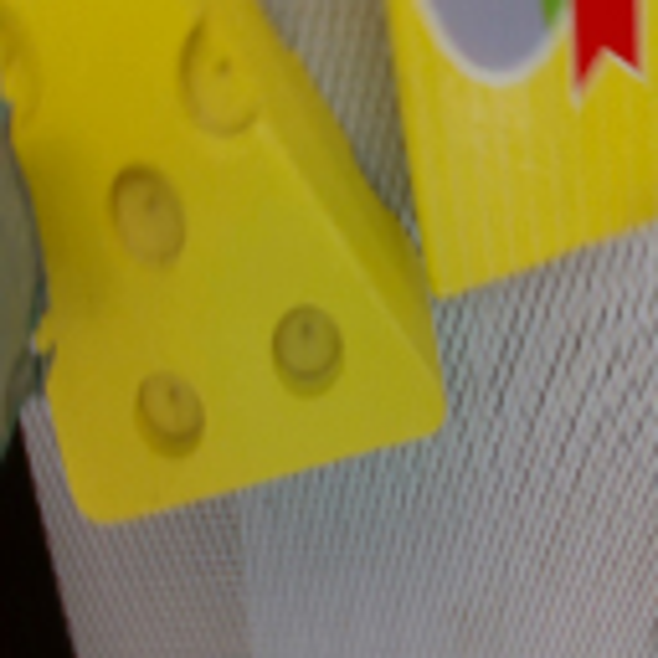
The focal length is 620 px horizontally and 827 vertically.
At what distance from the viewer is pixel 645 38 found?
2.91 inches

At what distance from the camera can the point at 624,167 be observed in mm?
79

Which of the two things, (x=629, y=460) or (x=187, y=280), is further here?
(x=629, y=460)

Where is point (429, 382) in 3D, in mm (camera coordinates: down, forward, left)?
(5, 81, -13)

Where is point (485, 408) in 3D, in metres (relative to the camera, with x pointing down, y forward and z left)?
(0.010, 0.112, -0.028)

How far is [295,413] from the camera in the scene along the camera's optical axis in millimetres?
82

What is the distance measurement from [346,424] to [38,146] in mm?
45

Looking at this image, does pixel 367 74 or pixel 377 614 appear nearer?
pixel 367 74

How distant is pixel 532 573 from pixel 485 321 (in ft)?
0.143

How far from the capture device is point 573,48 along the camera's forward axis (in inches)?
2.91

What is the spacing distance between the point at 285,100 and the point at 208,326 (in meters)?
0.023

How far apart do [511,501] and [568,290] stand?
0.033 meters

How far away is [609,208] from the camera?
0.264 feet

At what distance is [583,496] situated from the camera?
11.9 cm

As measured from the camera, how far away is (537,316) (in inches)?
4.18

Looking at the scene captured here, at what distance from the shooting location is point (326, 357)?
82 millimetres

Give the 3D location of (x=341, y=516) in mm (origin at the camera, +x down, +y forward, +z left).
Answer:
(26, 119, -3)

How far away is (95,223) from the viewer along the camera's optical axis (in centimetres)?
7.4

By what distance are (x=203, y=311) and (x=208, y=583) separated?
2.33 inches

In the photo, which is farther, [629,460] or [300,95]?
[629,460]
